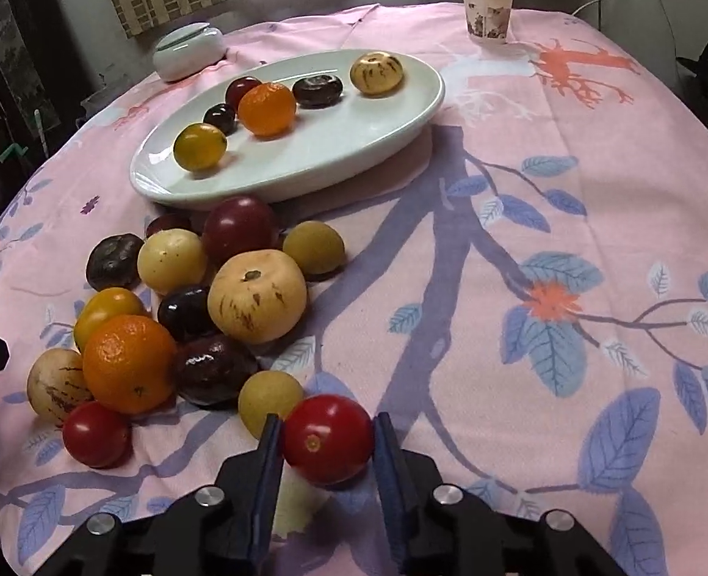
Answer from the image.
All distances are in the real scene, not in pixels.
Going straight from the spot at pixel (577, 132) to the spot at pixel (47, 481) covers 396 millimeters.
Going straight from the spot at pixel (77, 481) to the spot at pixel (176, 302) covers 98 millimeters.
Going straight from the spot at pixel (406, 359) to the spot at pixel (282, 516) covers 77 millimeters.
